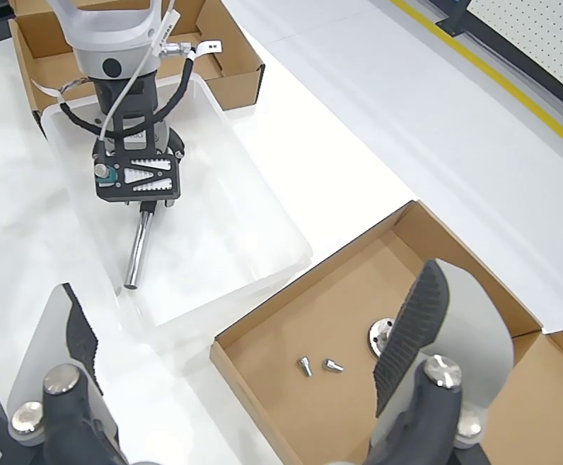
Query: does the spot at pixel (495,407) sit further than 80 cm away from the lens
True or false?
Result: False
Query: I'm wondering how far the rod @ (137,250) is from the spot at pixel (27,7).
Result: The distance is about 50.4 cm.
Query: Which of the two, the rod @ (137,250) or the spot at pixel (458,135), is further from the camera?
Result: It's the spot at pixel (458,135).
Query: What's the camera's distance to the spot at pixel (475,167)?
Result: I'd estimate 151.1 cm.
Query: Estimate the distance from the camera to the spot at pixel (189,243).
Result: Looks like 42.0 cm.
Query: Give the depth of the spot at pixel (392,131) relative to the camera.
Result: Estimated at 152.1 cm.
Query: Which has the larger depth value, the spot at pixel (27,7) or the spot at pixel (435,53)?
Result: The spot at pixel (435,53), it's more distant.
